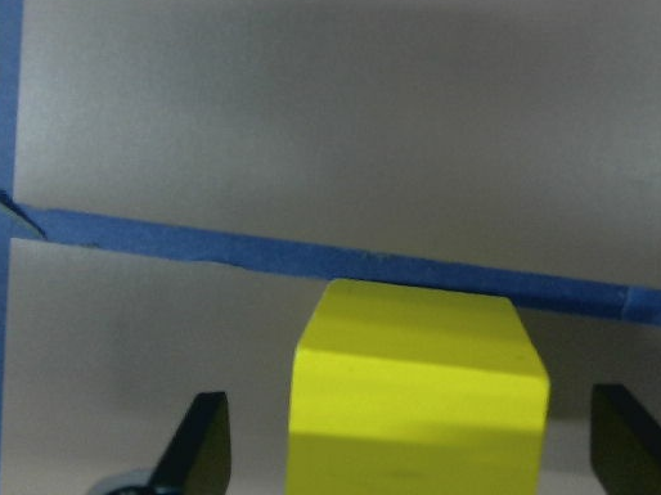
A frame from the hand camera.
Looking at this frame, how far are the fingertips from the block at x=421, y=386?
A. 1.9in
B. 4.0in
A
